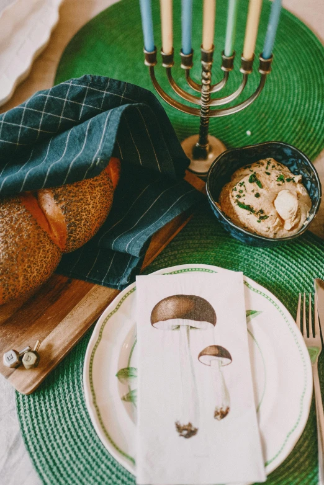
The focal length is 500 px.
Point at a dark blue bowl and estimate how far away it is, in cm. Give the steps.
Pixel: (252, 156)
Opposite edges: (207, 192), (317, 175)
Size in pixels = √((317 - 207)² + (192 - 175)²) = 111 px
Actual size ≈ 14.3 cm
Distance = focal length · actual size / size in pixels = 500 · 14.3 / 111 = 64.4 cm
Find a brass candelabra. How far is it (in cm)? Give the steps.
Pixel: (205, 100)
Opposite edges: (200, 175), (212, 48)
Size in pixels = √((212 - 200)² + (175 - 48)²) = 128 px
Actual size ≈ 16.2 cm
Distance = focal length · actual size / size in pixels = 500 · 16.2 / 128 = 63.3 cm
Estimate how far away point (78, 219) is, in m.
0.599
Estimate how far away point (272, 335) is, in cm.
56.7
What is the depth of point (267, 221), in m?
0.603
